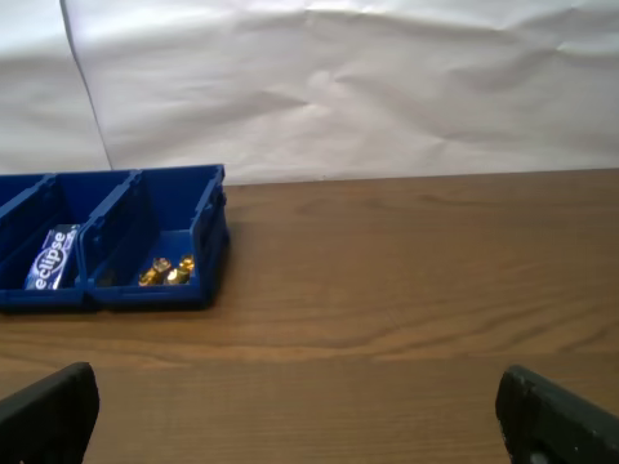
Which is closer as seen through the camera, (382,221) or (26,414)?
(26,414)

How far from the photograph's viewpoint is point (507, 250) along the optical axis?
44.8 centimetres

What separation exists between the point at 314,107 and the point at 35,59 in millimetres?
361

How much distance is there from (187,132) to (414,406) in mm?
458

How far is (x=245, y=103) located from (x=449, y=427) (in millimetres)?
449

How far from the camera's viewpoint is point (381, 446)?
0.261 m

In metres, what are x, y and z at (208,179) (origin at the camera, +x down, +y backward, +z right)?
(-0.059, -0.473, -0.114)

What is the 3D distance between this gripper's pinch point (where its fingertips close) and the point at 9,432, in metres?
0.057

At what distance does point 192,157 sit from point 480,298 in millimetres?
421

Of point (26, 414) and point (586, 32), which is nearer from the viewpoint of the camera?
point (26, 414)

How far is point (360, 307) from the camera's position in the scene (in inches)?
14.88

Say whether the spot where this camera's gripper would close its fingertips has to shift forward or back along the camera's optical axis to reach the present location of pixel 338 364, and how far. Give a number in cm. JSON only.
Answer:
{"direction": "forward", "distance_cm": 22.1}

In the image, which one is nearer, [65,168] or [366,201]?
[366,201]

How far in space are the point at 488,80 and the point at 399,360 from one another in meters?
0.404

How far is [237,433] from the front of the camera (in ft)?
0.892

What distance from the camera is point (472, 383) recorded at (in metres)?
0.301

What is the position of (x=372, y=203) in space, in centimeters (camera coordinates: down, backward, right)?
(-3.8, -55.7, 8.2)

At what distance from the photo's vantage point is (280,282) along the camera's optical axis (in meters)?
0.413

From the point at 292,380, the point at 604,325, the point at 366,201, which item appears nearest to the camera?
the point at 292,380

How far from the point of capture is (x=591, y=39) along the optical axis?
525mm

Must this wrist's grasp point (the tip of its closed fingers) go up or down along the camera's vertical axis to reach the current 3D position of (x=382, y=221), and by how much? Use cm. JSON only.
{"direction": "up", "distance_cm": 4.5}

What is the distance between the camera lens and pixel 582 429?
71mm

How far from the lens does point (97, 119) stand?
570mm

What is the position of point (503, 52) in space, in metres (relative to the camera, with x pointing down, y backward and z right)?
(-0.225, -0.531, 0.242)

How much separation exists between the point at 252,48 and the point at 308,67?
0.244 ft

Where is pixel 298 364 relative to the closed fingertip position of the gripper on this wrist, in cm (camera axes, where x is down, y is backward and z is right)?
(7.0, -22.3, -0.7)

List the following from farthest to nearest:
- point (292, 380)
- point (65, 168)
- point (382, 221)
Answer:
point (65, 168) → point (382, 221) → point (292, 380)
